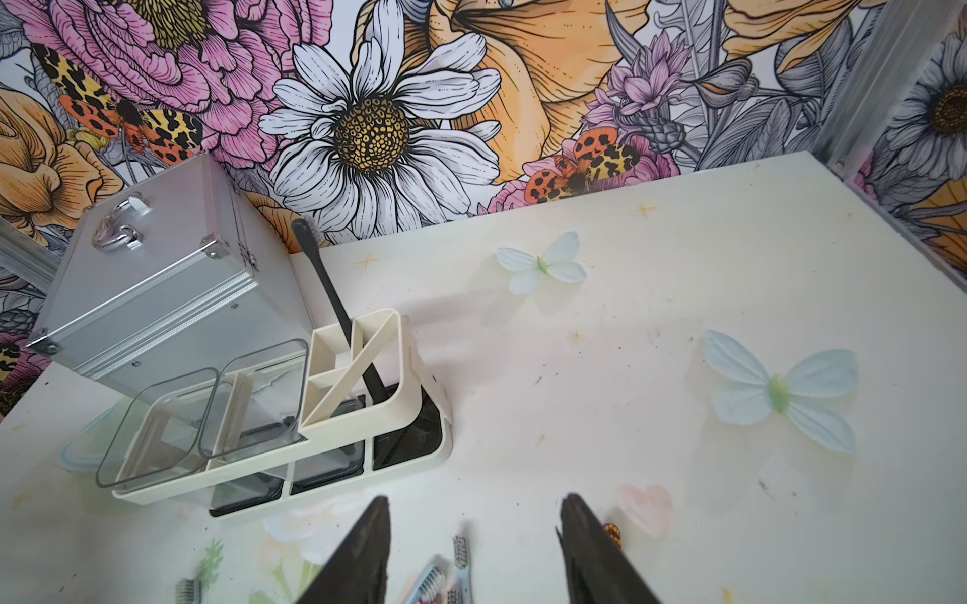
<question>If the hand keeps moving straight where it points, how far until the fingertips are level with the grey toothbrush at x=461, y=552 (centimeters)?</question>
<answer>9.0</answer>
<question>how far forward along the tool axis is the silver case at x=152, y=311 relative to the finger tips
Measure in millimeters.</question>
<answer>199</answer>
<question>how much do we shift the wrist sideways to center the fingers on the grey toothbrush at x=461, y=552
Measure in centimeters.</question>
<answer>left by 1.1</answer>
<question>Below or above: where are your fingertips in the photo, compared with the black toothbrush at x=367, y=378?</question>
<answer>Below.</answer>
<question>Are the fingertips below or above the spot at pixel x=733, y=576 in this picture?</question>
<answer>Above.</answer>
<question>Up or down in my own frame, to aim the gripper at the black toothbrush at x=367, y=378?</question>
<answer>down</answer>
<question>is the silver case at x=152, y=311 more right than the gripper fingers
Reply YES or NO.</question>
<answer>NO.</answer>
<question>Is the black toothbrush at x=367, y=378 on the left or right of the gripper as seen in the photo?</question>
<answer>left</answer>
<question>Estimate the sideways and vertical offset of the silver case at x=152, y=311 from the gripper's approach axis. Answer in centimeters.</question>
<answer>left by 28.2; down by 4.0</answer>
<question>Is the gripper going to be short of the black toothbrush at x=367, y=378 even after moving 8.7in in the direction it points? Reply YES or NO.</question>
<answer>NO.</answer>
